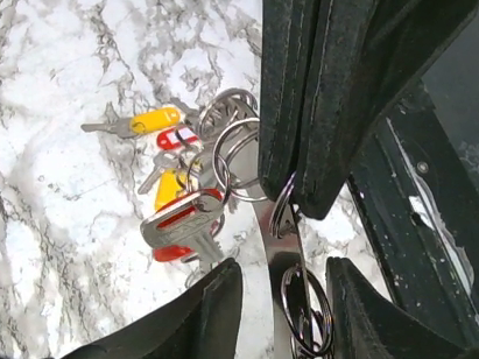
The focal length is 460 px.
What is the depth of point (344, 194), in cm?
44.4
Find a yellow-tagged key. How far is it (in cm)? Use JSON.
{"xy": [150, 122], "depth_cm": 44.6}
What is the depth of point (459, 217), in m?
0.452
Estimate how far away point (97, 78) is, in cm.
46.4
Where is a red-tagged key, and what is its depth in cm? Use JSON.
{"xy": [168, 141], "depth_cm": 43.9}
